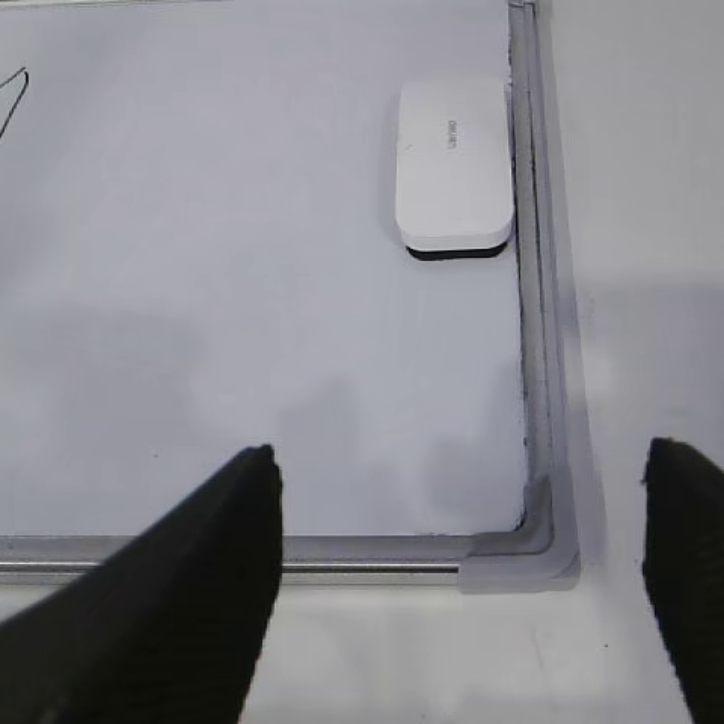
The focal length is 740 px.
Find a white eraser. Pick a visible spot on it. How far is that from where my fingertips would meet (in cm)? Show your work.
Where the fingertips would meet: at (459, 489), depth: about 12.1 cm
White eraser: at (454, 169), depth: about 40.1 cm
Ahead = object depth - fingertip depth = 40.1 - 12.1 = 28.0 cm
Right of the fingertips: about -0.5 cm
Down from the fingertips: about -11.5 cm
Total distance = sqrt(ahead^2 + right^2 + down^2) = sqrt(28.0^2 + (-0.5)^2 + (-11.5)^2) = 30.3 cm
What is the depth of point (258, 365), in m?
0.359
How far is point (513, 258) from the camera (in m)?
0.391
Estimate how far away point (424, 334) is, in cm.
36.5
